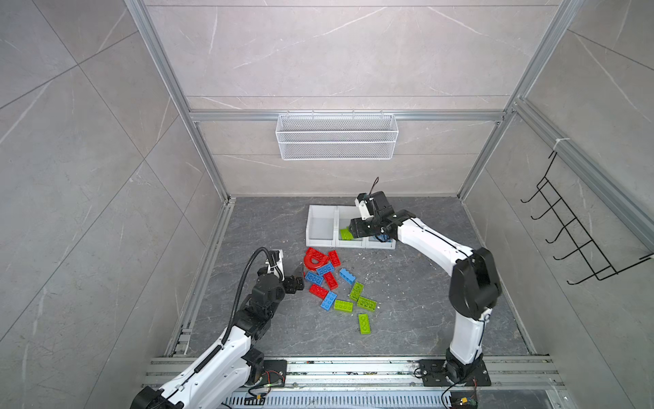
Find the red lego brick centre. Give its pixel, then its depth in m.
(328, 276), 0.936 m
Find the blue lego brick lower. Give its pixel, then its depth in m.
(327, 302), 0.881 m
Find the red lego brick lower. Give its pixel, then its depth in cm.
(318, 291), 90.1 cm
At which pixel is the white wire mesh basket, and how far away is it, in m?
(376, 140), 0.897 m
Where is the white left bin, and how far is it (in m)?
(321, 230), 1.088 m
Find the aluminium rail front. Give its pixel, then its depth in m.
(510, 374), 0.766 m
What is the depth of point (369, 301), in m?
0.88
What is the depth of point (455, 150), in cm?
107.9
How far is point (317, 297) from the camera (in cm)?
90.8
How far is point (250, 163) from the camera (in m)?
1.11
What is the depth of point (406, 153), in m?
1.08
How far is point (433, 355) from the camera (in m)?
0.79
